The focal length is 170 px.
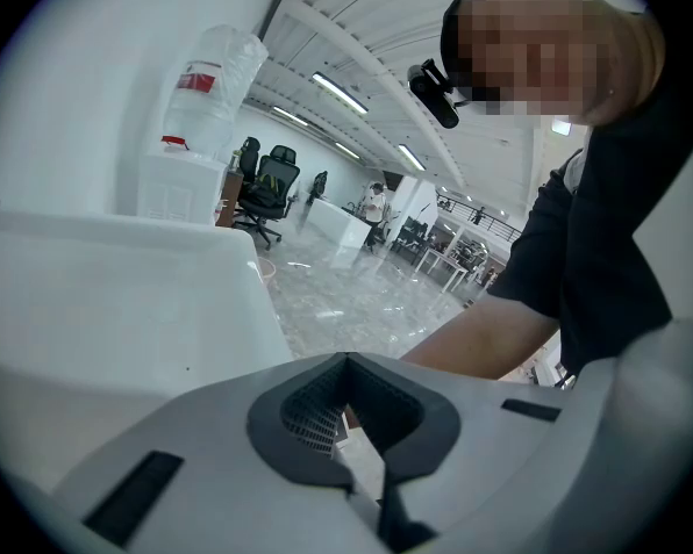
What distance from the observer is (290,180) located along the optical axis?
6.718 feet

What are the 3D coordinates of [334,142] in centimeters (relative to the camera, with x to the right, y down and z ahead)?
(-38.2, -421.4, 461.6)

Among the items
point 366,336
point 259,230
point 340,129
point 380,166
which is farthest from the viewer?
point 380,166

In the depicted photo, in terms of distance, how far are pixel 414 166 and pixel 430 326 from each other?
4839mm

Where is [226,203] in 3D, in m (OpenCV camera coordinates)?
(-1.036, -0.623, 1.260)

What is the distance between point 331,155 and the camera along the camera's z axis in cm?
474.6

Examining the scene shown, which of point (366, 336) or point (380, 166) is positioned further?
point (380, 166)

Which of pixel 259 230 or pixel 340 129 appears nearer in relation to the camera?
pixel 259 230

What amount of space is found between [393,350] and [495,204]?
4.696 meters

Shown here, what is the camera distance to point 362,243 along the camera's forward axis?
4.048 meters

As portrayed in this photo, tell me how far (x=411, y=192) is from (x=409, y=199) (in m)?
0.298

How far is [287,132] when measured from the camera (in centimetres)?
408.5

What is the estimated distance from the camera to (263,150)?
162.84 inches

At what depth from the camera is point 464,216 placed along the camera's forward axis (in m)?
4.518

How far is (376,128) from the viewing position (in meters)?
3.702

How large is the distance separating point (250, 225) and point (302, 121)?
171.52 inches

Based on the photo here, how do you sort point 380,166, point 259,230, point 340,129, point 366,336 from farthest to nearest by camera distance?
point 380,166, point 340,129, point 259,230, point 366,336

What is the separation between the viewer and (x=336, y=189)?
17.008ft

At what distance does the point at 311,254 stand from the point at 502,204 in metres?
4.859

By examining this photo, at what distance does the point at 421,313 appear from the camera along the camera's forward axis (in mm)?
2480

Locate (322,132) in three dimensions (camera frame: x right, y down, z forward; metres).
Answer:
(-0.724, -4.363, 4.339)

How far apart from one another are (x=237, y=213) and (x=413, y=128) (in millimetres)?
3783

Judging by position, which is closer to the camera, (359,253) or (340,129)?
(359,253)
